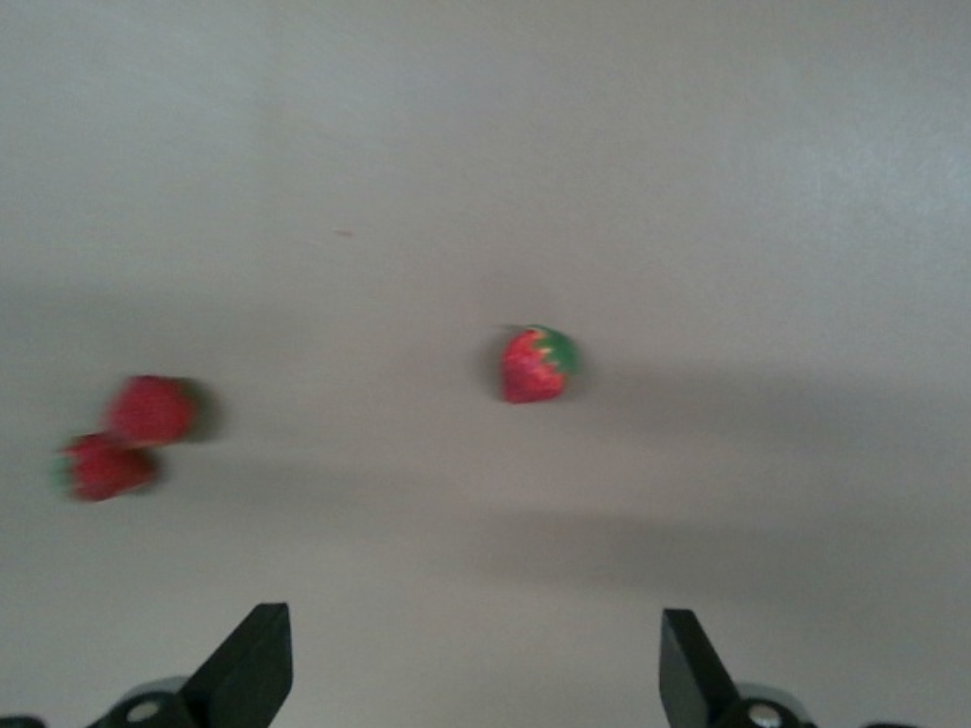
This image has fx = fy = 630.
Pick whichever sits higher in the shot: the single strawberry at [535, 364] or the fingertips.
the single strawberry at [535, 364]
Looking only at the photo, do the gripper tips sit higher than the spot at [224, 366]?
no
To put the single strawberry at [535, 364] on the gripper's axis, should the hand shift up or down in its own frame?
up
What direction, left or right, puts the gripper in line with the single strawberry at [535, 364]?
right
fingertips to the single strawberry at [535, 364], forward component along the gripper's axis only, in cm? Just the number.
11.0
